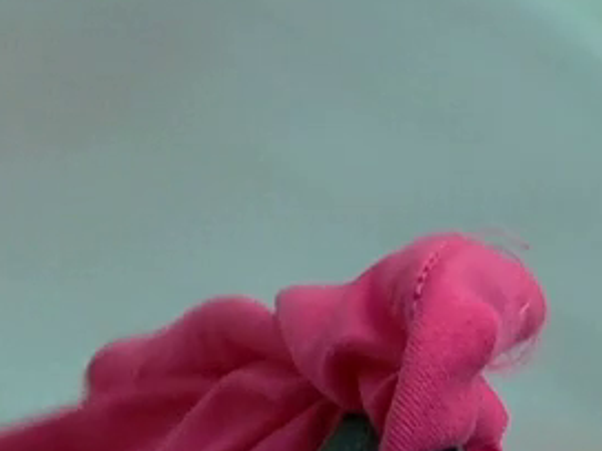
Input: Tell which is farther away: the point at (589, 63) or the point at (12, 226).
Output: The point at (12, 226)
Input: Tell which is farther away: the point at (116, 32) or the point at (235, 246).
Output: The point at (235, 246)
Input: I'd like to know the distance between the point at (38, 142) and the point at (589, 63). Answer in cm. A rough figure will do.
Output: 33 cm
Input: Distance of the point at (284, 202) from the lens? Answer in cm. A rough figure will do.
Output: 57 cm
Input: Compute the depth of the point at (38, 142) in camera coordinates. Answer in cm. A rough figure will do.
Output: 56 cm
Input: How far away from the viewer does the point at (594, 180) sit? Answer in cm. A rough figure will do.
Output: 55 cm
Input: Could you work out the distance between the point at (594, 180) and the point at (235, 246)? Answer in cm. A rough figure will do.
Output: 24 cm
